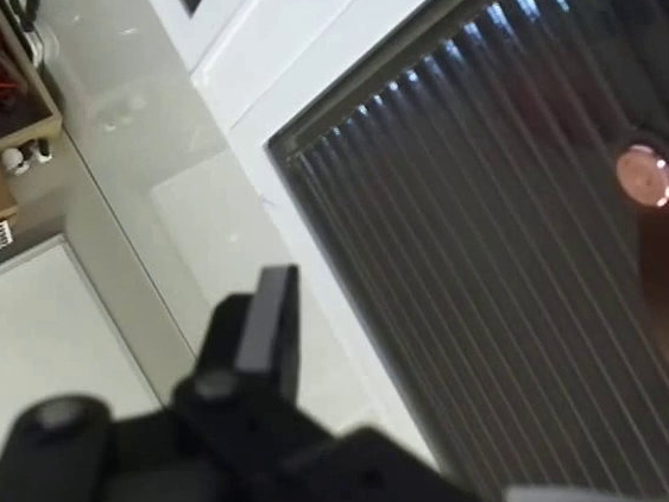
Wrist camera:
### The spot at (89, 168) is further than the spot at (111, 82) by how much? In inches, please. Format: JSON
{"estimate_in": 21.7}

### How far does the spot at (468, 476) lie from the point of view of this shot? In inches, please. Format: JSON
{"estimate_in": 13.5}

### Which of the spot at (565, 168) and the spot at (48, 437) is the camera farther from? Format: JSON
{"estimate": "spot at (565, 168)"}

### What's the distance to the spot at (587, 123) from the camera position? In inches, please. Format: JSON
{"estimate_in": 8.2}

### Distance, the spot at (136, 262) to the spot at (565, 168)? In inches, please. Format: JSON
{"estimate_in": 86.2}

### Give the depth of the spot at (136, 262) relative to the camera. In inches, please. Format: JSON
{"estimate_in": 91.9}

